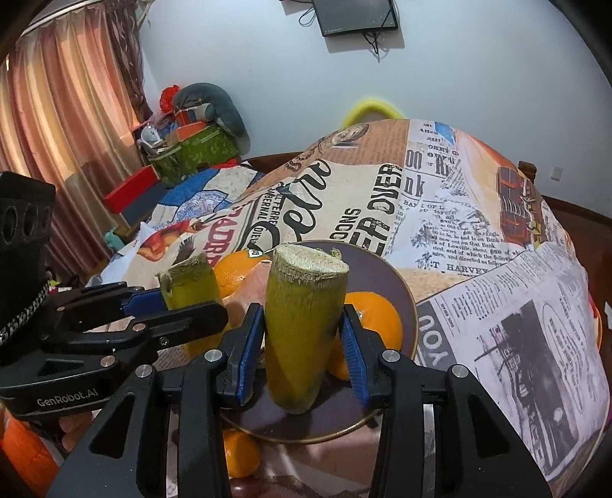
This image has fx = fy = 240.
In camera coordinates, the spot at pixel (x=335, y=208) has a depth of 0.33 m.
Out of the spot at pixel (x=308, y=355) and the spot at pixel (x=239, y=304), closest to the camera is the spot at pixel (x=308, y=355).
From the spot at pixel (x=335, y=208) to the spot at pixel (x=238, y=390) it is 0.30 m.
